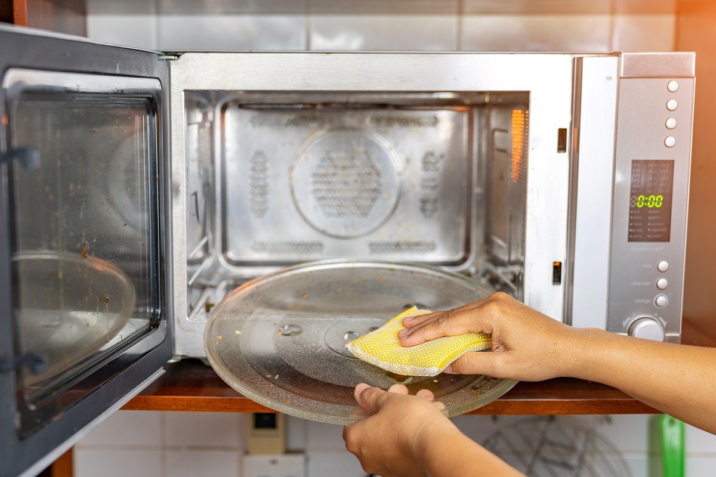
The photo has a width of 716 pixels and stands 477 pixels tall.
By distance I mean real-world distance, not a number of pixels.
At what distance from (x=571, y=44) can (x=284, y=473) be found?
98 cm

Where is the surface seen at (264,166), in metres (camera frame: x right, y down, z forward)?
(-0.15, -0.12, 1.05)

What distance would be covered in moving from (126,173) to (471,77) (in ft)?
1.39

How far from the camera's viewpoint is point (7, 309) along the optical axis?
50cm

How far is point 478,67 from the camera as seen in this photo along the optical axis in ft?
2.60

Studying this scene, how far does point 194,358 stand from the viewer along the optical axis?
33.5 inches

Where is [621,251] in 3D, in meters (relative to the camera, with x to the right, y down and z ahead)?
(0.33, 0.02, 0.82)

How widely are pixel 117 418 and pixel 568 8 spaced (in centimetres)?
114

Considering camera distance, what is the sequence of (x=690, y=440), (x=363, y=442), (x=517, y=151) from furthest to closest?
(x=690, y=440) > (x=517, y=151) > (x=363, y=442)

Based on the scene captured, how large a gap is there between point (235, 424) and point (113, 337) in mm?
646

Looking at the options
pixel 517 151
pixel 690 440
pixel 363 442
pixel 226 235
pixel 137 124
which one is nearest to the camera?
pixel 363 442

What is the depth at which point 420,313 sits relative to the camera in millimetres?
792

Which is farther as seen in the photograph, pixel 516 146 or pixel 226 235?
pixel 226 235

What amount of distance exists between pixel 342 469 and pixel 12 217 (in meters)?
0.96

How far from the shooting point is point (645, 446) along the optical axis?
1297 millimetres

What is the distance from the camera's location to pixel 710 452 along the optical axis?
4.18ft

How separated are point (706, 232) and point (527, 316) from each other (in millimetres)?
487

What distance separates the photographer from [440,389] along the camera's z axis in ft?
2.27

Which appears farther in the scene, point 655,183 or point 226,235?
point 226,235

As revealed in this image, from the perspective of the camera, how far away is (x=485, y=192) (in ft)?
3.52

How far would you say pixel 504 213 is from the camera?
970mm

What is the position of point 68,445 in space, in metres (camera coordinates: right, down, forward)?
(-0.26, 0.19, 0.58)

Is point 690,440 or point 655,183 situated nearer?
point 655,183
